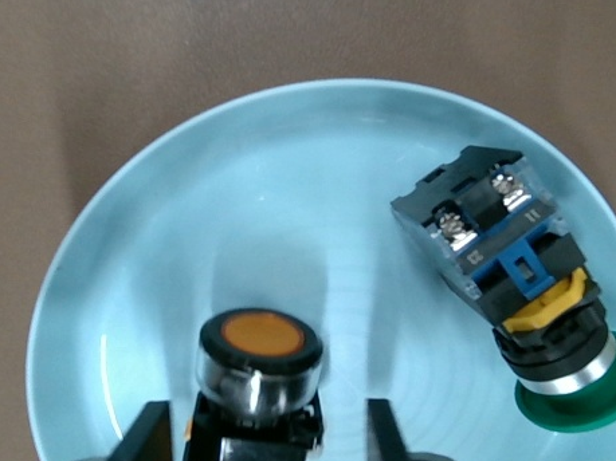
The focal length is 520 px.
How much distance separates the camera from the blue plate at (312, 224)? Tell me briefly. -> The blue plate at (312, 224) sits 15.9 cm from the camera.
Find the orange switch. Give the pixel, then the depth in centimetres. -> (251, 416), 14.3 cm
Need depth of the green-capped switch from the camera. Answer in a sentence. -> The distance from the camera to the green-capped switch is 12.8 cm.
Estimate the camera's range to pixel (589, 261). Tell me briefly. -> The depth at pixel (589, 261) is 15.3 cm.
